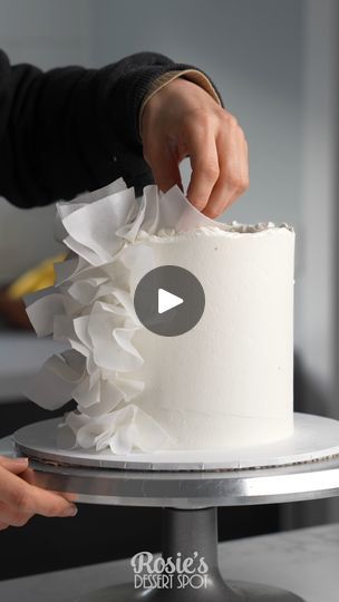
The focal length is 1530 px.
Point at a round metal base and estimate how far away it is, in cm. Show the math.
Location: (220, 596)
Endpoints: (75, 601), (302, 599)
Apparent span = √((302 − 75)² + (601 − 599)²) = 227 px
Actual span ≈ 19.7 cm
Depth = focal length × actual span / apparent span = 1530 × 19.7 / 227 = 132.8 cm
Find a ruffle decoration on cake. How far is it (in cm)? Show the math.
Location: (103, 314)
Endpoints: (85, 446), (120, 178)
Apparent span = √((120 − 85)² + (446 − 178)²) = 270 px
Actual span ≈ 21.7 cm
Depth = focal length × actual span / apparent span = 1530 × 21.7 / 270 = 123.0 cm
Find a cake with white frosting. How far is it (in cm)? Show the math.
Location: (156, 367)
Endpoints: (58, 209), (274, 440)
Apparent span = √((274 − 58)² + (440 − 209)²) = 316 px
Actual span ≈ 25.6 cm
Depth = focal length × actual span / apparent span = 1530 × 25.6 / 316 = 123.9 cm
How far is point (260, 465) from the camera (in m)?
1.156
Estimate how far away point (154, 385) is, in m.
1.232
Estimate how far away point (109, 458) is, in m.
1.176
